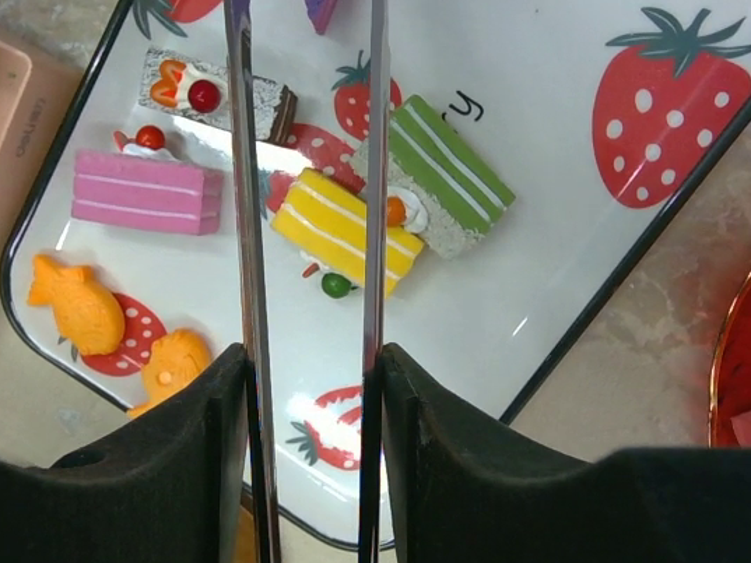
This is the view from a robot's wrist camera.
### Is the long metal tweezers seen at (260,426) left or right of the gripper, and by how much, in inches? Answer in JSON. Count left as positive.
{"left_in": 0.5}

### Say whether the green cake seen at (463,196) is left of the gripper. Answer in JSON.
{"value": false}

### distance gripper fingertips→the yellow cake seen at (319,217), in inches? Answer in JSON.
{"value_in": 4.4}

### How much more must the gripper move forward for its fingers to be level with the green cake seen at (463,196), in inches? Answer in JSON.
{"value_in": 3.8}

